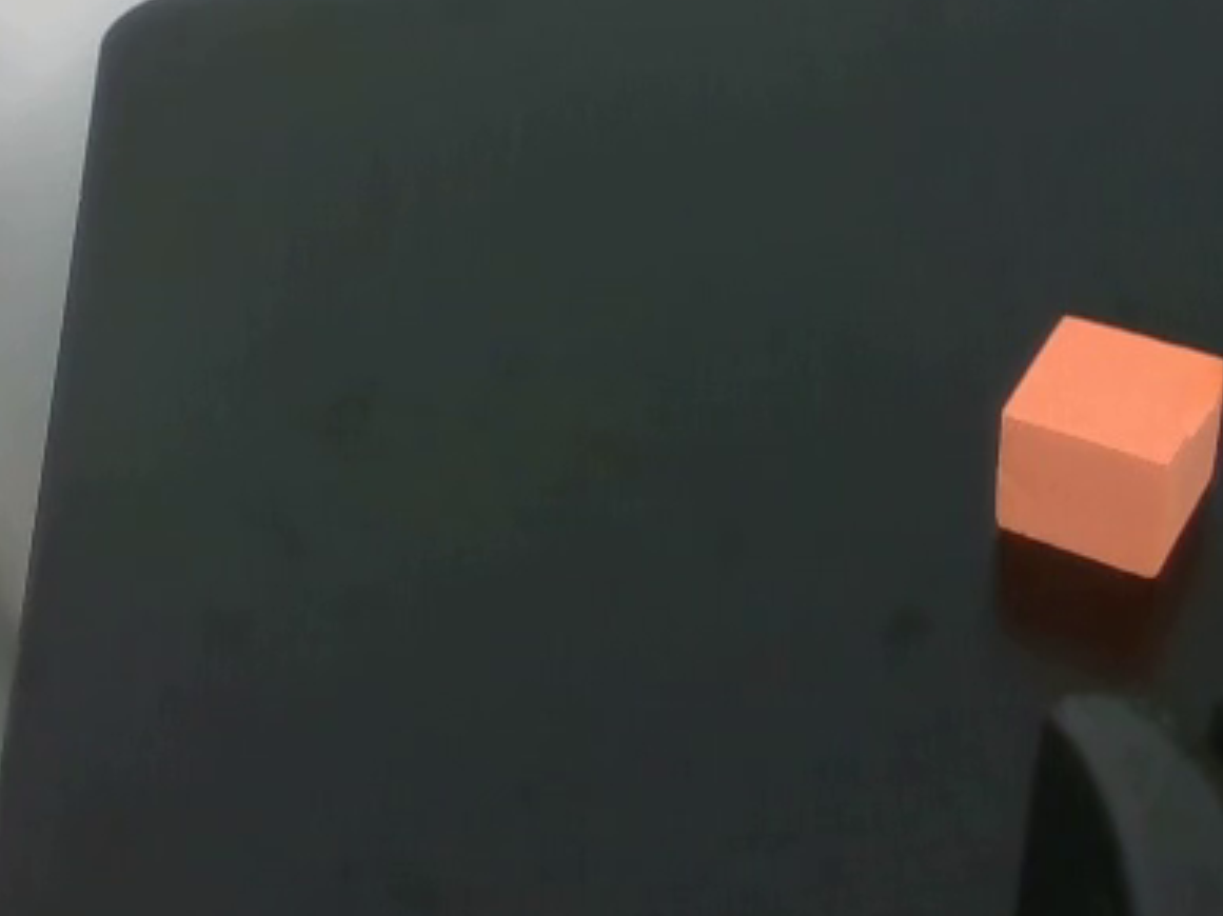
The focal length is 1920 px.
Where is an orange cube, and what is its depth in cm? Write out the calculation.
Pixel: (1110, 440)
Edge pixels: (1076, 555), (1138, 336)
Size in pixels = √((1138 - 1076)² + (555 - 336)²) = 228 px
Physical size ≈ 5.4 cm
Depth = focal length · physical size / size in pixels = 1920 · 5.4 / 228 = 45.5 cm
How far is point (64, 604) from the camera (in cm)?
49.4
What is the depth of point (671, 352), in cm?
53.5
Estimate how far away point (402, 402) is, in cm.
53.5
